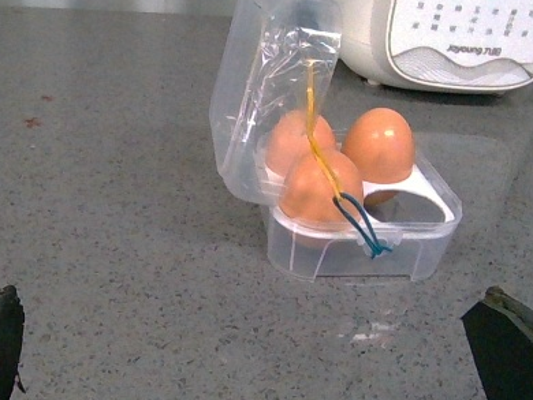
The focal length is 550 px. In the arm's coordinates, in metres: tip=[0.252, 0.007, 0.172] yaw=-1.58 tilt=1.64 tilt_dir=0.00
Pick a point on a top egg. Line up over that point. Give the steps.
Top egg: at (380, 144)
Going straight down, the gripper lands: below the image
Error right in the image ≈ 0.092 m
Error up in the image ≈ 0.196 m
Image right, in the arm's axes = (cos(yaw), sin(yaw)) = (cos(-1.58), sin(-1.58)) = (-0.009, -1.000)
Image up, in the arm's axes = (-sin(yaw), cos(yaw)) = (1.000, -0.009)
Move = error right · image right + error up · image up = 0.092 · (-0.009, -1.000) + 0.196 · (1.000, -0.009) = (0.195, -0.094) m
Target = tip + move = (0.252, 0.007) + (0.195, -0.094) = (0.447, -0.087) m
Distance to move = √(0.195² + (-0.094)²) = 0.216 m
Already lined up (within 0.02 m)? 0.216 ≥ 0.02, so no
